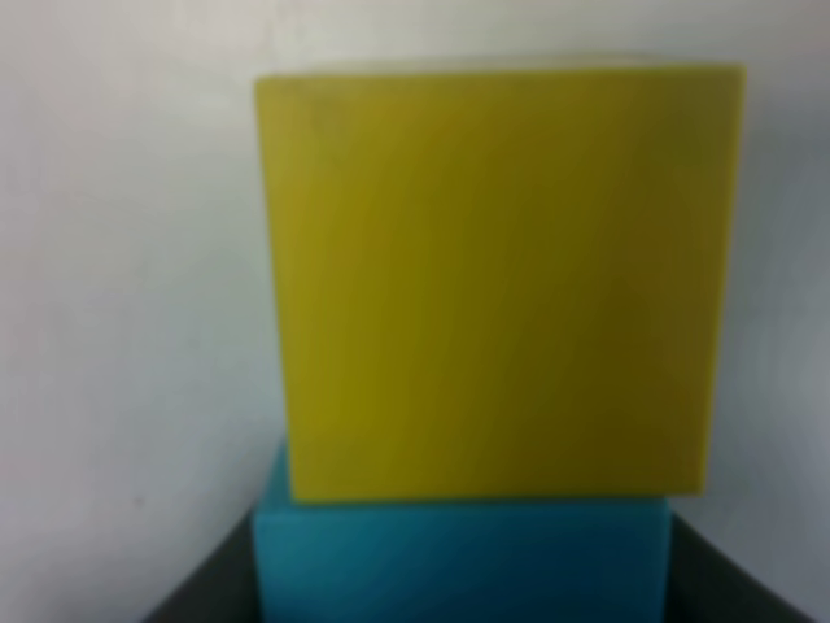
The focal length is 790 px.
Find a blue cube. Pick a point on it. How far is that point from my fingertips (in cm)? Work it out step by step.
Where the fingertips would meet: at (434, 509), depth ≈ 12.0 cm
Blue cube: at (461, 571), depth ≈ 8.5 cm
Forward = object depth - fingertip depth = 8.5 - 12.0 = -3.5 cm
Right of the fingertips ≈ 0.2 cm
Down from the fingertips ≈ -0.2 cm
Straight-line distance = √(forward² + right² + down²) = √((-3.5)² + 0.2² + (-0.2)²) = 3.5 cm
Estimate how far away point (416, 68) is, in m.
0.095
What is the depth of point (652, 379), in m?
0.080
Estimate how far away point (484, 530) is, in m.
0.084
